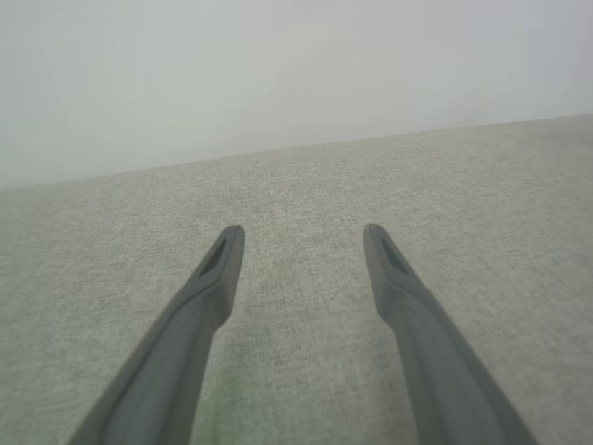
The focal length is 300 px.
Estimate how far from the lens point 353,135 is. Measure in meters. 0.492
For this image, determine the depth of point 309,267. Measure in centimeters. 15.2
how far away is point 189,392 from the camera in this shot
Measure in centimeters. 6.8
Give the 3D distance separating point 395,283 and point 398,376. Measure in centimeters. 5.0
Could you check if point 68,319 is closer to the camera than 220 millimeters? yep
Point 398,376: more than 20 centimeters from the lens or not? nope
